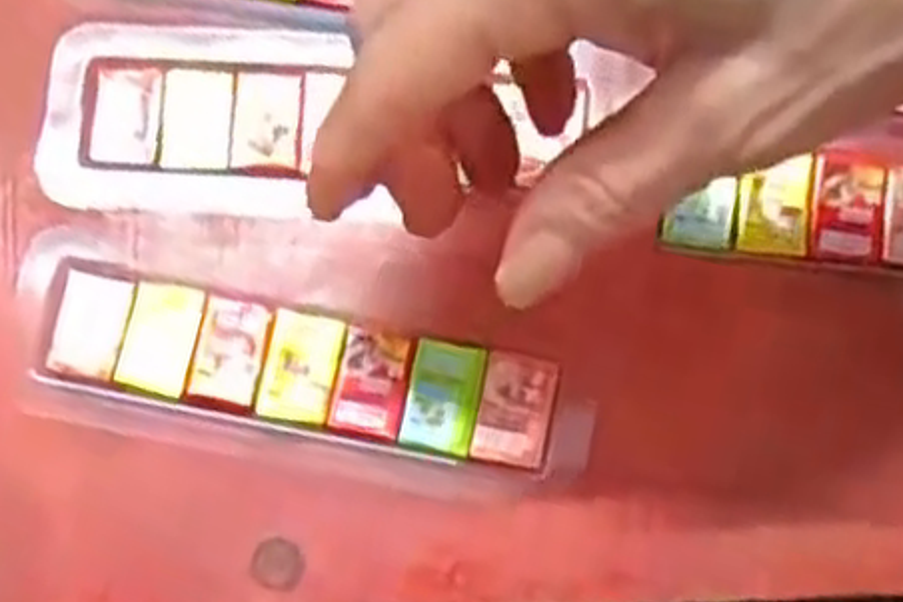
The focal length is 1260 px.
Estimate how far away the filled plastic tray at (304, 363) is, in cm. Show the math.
Edge pixels: (22, 303), (593, 441)
Real size ≈ 13.7 cm
Size in the image = √((593 − 22)² + (441 − 303)²) = 587 px
Depth = focal length × real size / size in the image = 1260 × 13.7 / 587 = 29.4 cm
